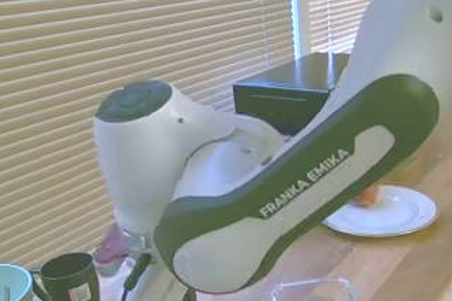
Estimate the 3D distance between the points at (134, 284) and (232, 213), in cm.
18.1
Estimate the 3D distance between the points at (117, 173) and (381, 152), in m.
0.246
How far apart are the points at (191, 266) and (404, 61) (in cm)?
22.4
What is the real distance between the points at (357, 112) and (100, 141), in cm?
24.3
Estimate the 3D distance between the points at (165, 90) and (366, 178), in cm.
21.0
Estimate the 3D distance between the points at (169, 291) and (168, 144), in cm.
18.6
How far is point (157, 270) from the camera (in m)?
0.587
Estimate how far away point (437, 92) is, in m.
0.389
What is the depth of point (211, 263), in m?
0.445
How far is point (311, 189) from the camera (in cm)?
41.3
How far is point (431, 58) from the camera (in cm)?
38.0
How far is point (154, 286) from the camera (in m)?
0.572
